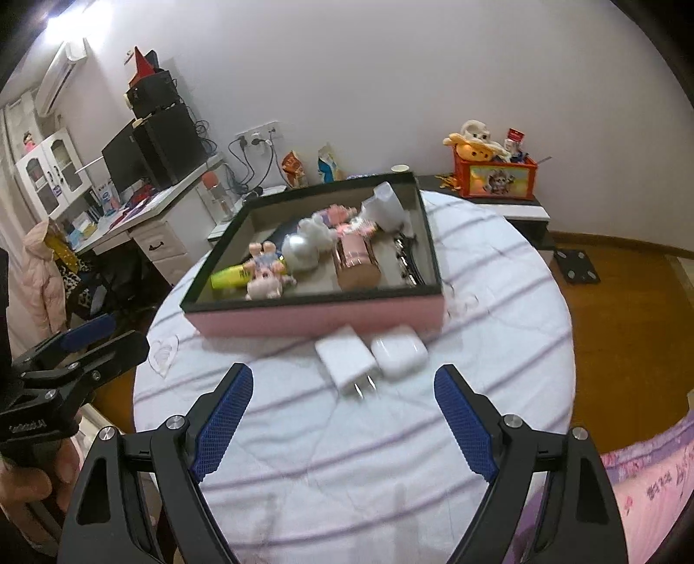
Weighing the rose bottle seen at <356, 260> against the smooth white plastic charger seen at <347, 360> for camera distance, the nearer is the smooth white plastic charger.
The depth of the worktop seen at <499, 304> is 23.9cm.
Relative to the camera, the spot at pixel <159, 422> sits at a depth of 23.2cm.
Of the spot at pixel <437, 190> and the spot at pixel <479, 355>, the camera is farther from the spot at pixel <437, 190>.
